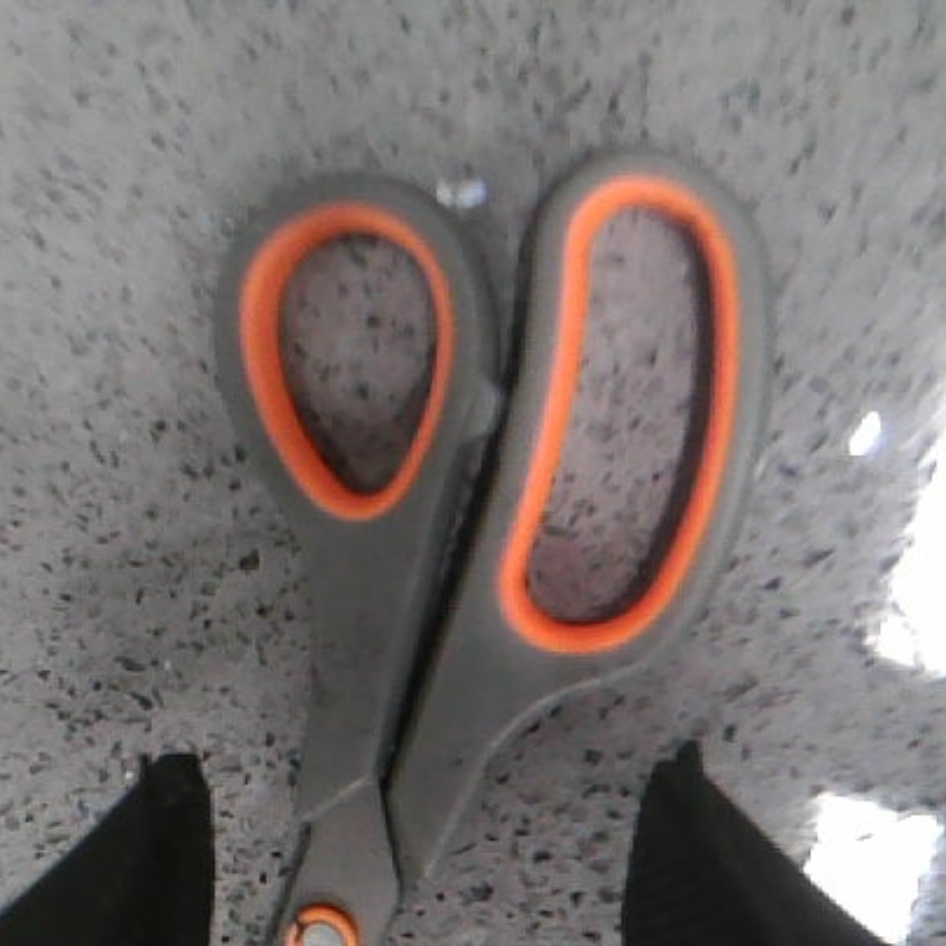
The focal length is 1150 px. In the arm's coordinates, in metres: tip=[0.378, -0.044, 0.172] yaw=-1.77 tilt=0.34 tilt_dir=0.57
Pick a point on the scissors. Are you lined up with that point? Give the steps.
Scissors: pixel (437, 655)
Going straight down, the gripper lands at: (493, 716)
Gap right in the picture ≈ -0.009 m
Gap up in the picture ≈ 0.007 m
Picture right, in the arm's axes = (cos(yaw), sin(yaw)) = (cos(-1.77), sin(-1.77)) = (-0.198, -0.980)
Picture up, in the arm's axes = (-sin(yaw), cos(yaw)) = (0.980, -0.198)
Move = gap right × picture right + gap up × picture up = -0.009 × (-0.198, -0.980) + 0.007 × (0.980, -0.198) = (0.009, 0.007) m
Goal = tip + move = (0.378, -0.044) + (0.009, 0.007) = (0.387, -0.037) m
Length of the move = √(0.009² + 0.007²) = 0.011 m
Lined up (within 0.02 m)? 0.011 < 0.02, so yes
